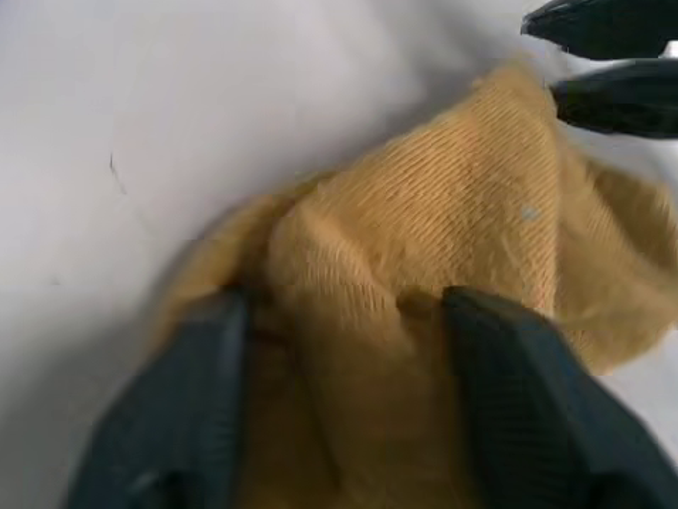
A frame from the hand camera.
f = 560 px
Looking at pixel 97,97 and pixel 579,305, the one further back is pixel 579,305.
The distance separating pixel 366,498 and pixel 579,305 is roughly 9 cm.
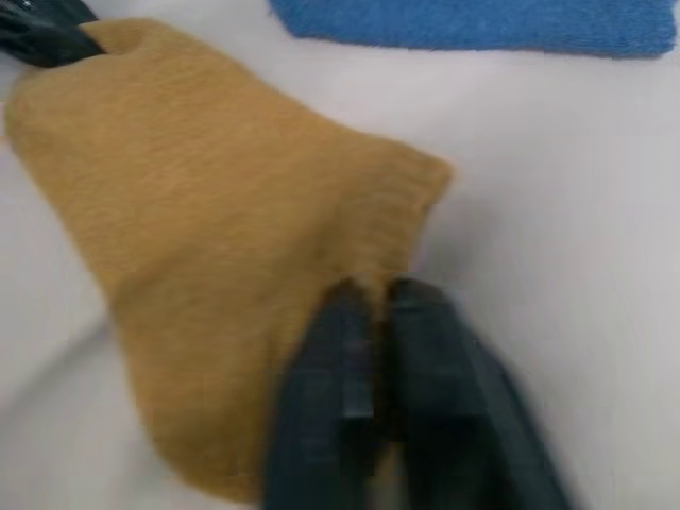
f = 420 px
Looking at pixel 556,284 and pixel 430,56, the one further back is pixel 430,56.
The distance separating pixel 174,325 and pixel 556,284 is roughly 9 cm.
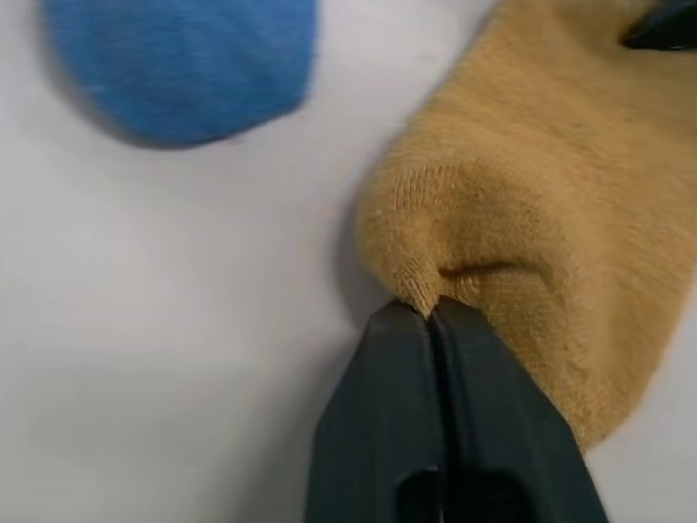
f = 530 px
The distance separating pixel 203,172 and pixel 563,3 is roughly 12 cm.
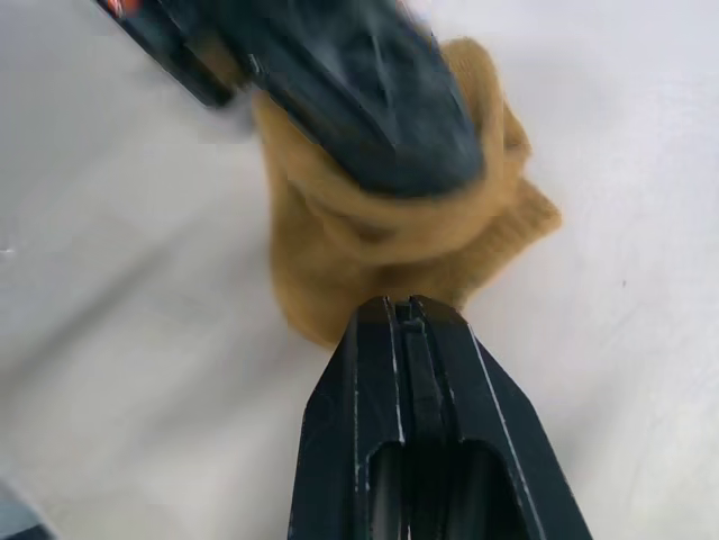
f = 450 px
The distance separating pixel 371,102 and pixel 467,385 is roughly 5 cm.
